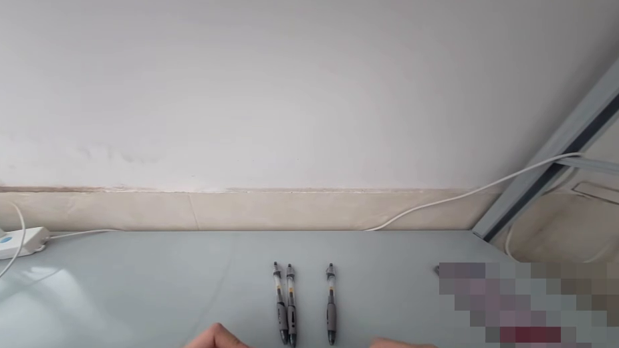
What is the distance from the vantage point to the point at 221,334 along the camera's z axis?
0.150m

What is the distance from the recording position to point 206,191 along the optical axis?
1.285 feet

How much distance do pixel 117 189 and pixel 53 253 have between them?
10.14 inches

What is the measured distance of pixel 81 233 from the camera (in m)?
0.349

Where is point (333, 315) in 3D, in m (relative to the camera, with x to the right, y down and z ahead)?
(0.033, 0.249, 0.254)

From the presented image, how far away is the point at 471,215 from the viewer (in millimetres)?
521

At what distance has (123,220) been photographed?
378mm

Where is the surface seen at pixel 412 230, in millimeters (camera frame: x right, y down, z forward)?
(239, 184, 525)

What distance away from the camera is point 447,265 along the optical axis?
14.15 inches

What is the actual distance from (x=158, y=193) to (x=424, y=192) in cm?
54.0

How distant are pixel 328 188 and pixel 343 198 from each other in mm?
41

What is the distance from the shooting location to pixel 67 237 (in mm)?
338

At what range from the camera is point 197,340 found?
143 millimetres

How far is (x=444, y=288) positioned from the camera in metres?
0.352

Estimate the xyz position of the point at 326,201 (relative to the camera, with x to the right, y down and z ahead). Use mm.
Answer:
(32, 80, 436)

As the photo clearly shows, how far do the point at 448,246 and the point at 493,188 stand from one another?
0.182m
